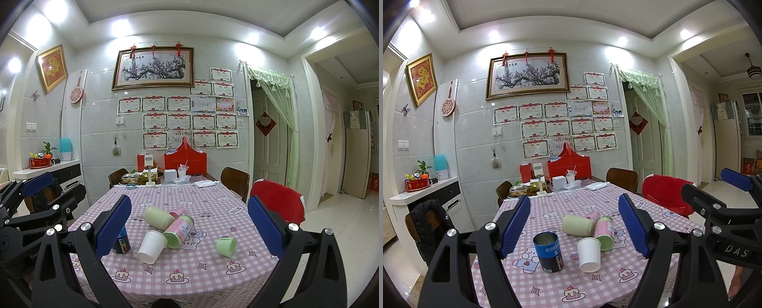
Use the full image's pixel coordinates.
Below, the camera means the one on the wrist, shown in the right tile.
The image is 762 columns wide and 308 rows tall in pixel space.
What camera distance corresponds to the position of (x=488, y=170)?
55.00 inches

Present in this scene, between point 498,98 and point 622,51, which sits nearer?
point 498,98

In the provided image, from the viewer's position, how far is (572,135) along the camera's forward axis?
64.06 inches

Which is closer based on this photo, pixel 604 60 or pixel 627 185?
pixel 627 185

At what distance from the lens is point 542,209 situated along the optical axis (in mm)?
790

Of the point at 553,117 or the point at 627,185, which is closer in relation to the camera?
the point at 627,185

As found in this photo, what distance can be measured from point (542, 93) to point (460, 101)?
3.337 ft

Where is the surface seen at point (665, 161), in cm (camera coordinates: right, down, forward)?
(155.0, 4.9, 213.2)

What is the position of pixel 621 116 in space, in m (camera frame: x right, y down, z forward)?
(0.618, -0.540, 1.792)

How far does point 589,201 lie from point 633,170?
2.146 metres

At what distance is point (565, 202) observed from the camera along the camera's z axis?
874mm

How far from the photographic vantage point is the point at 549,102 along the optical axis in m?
1.538

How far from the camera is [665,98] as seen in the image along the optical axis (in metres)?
2.006

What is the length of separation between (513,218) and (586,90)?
5.885ft

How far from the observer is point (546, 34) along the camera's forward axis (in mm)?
1373

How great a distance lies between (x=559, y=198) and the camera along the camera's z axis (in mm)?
956

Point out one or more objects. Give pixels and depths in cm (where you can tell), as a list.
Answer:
- white paper cup (588,254): 32.6 cm
- pale green tumbler (577,224): 48.7 cm
- blue can (548,252): 30.2 cm
- red bag (570,166): 140.6 cm
- pink checked tablecloth (596,284)
- pink-and-green canister (604,233): 40.0 cm

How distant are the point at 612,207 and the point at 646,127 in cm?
212.6
